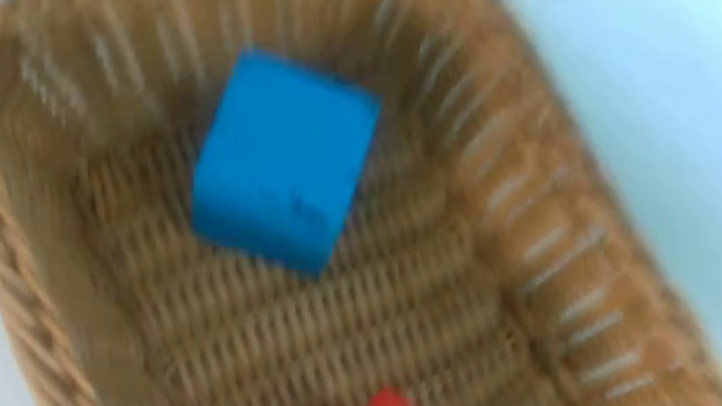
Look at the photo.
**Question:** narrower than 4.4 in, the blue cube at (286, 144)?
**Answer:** Yes.

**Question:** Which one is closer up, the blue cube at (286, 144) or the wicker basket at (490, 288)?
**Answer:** blue cube

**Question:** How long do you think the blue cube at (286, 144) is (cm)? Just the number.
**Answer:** 7.0

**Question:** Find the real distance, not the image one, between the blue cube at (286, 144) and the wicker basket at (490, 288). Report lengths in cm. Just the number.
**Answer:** 10.6

